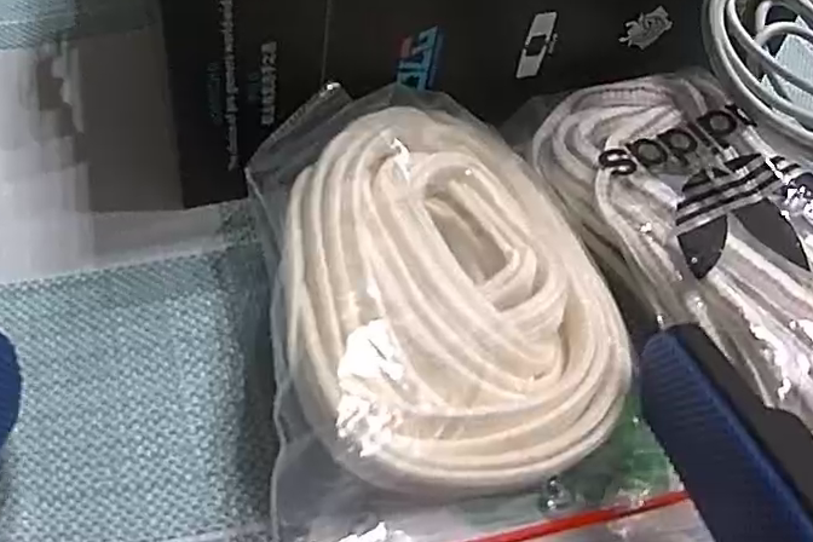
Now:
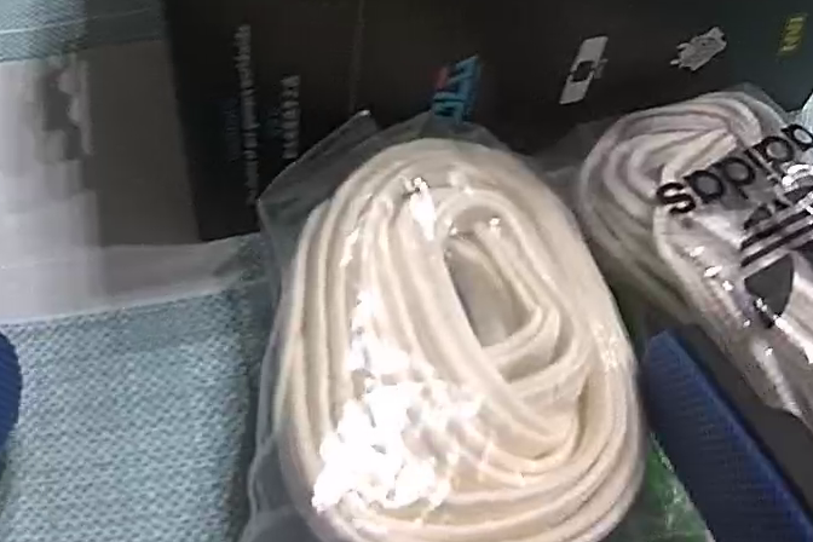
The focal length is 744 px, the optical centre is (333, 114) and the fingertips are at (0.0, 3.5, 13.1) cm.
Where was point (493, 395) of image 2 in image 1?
[487, 322]
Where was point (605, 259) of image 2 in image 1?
[564, 214]
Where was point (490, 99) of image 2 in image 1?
[452, 70]
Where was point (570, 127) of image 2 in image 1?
[525, 100]
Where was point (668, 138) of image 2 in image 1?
[615, 111]
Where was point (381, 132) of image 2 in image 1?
[354, 102]
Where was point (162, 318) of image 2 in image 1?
[149, 277]
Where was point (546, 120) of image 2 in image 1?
[502, 95]
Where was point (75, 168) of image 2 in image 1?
[67, 144]
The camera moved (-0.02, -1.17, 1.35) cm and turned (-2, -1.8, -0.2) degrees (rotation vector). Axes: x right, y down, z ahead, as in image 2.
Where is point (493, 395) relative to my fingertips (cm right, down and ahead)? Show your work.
In image 1: (487, 322)
Lens distortion: too large to triangulate
Estimated depth ≈ 9.7 cm
Right of the camera ≈ 2.2 cm
Down from the camera ≈ 3.9 cm
From the fingertips = (right, down, depth) - fingertips = (2.2, 3.9, 9.7) - (0.0, 3.5, 13.1) = (2.2, 0.4, -3.4) cm
Between the fingers? maybe
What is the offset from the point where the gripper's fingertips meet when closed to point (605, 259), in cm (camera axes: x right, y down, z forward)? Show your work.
In image 1: (564, 214)
Lens distortion: significant, but it mostly cancels in the depth
Corrected for the turn = (564, 214) rotated by (2, 1.8, 0.2) degrees = (589, 189)
Parallax in y = 189 - 259 = -70 px
Pixels from centre = 189 - 114 = 75 px
Depth = (focal length × move down - pixels from centre × move ahead) / parallax = (744 × (-1.17) - 75 × 1.35) / (-70) = (-870.48 - 101.25) / (-70) = -971.73 / (-70) = 13.9 cm
Right of the camera ≈ 5.4 cm
Down from the camera ≈ 2.9 cm
From the fingertips = (right, down, depth) - fingertips = (5.4, 2.9, 13.9) - (0.0, 3.5, 13.1) = (5.4, -0.6, 0.8) cm
Between the fingers? no
